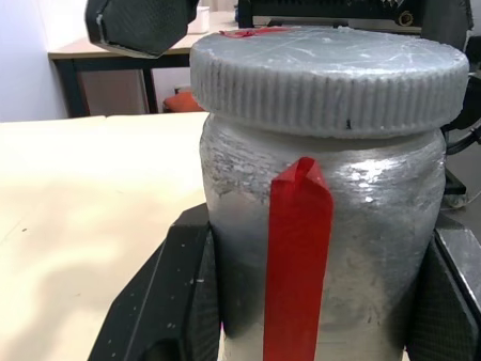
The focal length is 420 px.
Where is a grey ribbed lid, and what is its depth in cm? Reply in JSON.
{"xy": [316, 81], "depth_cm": 5.7}
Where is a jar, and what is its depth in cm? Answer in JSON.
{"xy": [357, 100], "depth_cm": 5.8}
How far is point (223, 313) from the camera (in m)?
0.083
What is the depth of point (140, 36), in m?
0.108
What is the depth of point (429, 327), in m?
0.073
